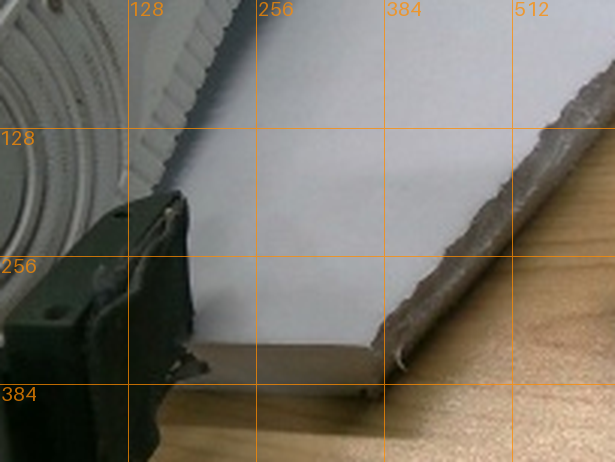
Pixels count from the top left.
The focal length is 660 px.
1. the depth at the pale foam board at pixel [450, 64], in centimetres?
~12.8 cm
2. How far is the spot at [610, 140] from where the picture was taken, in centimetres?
~12.7 cm
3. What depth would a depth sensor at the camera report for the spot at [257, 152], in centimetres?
~13.1 cm
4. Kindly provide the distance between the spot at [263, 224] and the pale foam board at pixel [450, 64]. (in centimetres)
~4.9 cm
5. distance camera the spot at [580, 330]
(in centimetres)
~10.7 cm
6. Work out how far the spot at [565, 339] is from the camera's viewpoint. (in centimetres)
~10.7 cm
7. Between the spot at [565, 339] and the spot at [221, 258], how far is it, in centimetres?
~6.0 cm
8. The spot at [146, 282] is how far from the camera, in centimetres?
~8.0 cm
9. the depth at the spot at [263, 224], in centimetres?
~12.0 cm
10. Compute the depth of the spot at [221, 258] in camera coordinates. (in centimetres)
~11.8 cm
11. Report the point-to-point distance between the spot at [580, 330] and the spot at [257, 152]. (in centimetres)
~6.8 cm
